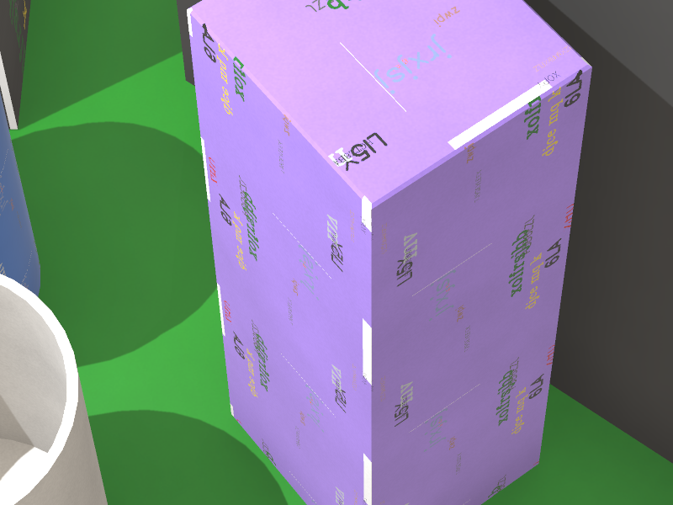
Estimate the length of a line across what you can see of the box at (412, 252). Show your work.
Physical size ≈ 9.9 cm
Opposite edges: (214, 252), (566, 252)
Size in pixels = 566 − 214 = 352 px
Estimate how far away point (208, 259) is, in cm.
74.7
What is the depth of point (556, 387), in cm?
72.0
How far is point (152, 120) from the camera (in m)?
0.78
